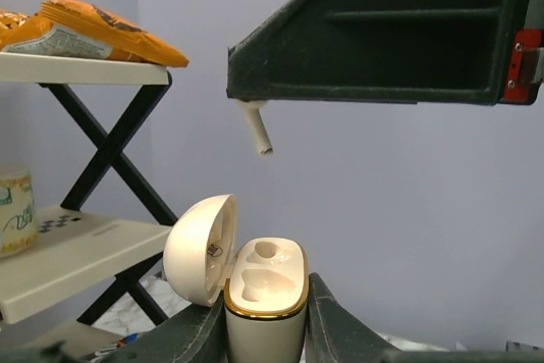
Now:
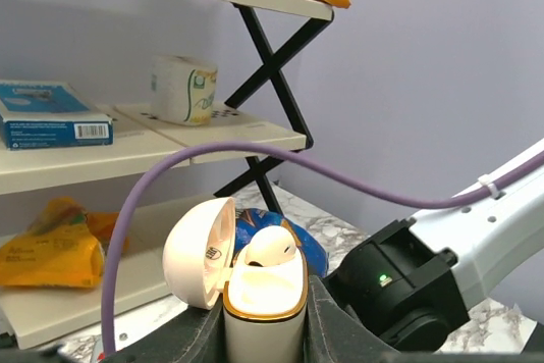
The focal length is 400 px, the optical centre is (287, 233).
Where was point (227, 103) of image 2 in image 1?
[64, 205]
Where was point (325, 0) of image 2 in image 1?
[154, 61]
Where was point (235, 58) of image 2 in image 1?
[64, 147]
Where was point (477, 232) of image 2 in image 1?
out of view
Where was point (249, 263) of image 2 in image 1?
moved
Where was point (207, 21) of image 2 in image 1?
[9, 110]
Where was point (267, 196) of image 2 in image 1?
[146, 305]
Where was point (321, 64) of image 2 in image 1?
[174, 132]
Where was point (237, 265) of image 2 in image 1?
moved
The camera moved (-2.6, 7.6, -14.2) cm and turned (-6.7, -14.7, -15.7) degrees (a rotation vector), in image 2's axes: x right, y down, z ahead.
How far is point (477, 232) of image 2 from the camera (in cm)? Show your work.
Same point in image 1: out of view, so can't triangulate
Depth ~ 25.2 cm
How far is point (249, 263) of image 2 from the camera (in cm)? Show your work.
Same point in image 1: it moved, so can't triangulate
Depth ~ 12.1 cm
